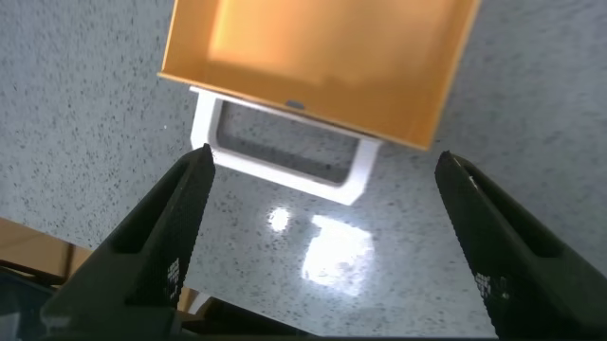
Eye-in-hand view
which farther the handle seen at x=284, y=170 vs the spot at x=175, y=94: The spot at x=175, y=94.
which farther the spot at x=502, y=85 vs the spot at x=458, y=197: The spot at x=502, y=85.
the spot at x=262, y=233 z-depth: 28.7cm.
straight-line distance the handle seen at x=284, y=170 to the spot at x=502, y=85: 18.6cm.
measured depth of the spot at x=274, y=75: 26.7cm.
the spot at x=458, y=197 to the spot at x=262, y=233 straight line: 20.7cm.
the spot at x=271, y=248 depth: 28.7cm.
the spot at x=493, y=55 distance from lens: 24.1cm.
